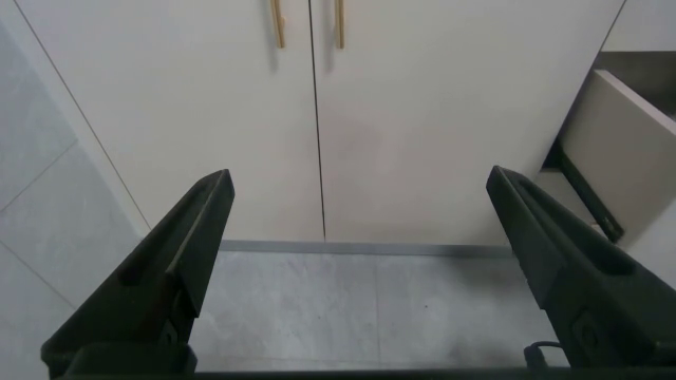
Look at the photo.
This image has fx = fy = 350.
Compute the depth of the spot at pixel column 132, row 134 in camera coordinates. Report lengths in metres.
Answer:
Looks like 0.564 metres.
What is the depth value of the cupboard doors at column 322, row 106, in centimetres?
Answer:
52.2 centimetres.
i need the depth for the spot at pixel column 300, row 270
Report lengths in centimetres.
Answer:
I'd estimate 83.5 centimetres.
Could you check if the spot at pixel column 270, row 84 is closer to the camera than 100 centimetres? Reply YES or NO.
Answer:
YES
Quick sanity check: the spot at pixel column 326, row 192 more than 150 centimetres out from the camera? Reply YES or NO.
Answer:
NO
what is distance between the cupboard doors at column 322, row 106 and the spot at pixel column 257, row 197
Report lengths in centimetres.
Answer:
Roughly 23.6 centimetres in a straight line.
